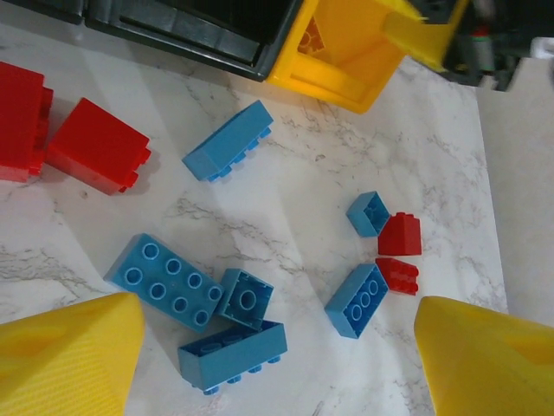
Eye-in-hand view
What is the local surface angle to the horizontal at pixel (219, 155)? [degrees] 1
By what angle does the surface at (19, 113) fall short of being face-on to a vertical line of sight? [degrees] 2
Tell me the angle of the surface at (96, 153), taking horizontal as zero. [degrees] 1
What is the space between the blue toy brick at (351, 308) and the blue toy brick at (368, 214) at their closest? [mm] 28
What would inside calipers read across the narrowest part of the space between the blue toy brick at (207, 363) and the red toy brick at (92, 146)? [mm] 99
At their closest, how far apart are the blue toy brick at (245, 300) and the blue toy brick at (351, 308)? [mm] 75
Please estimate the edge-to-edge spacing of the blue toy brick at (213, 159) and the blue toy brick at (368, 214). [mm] 123
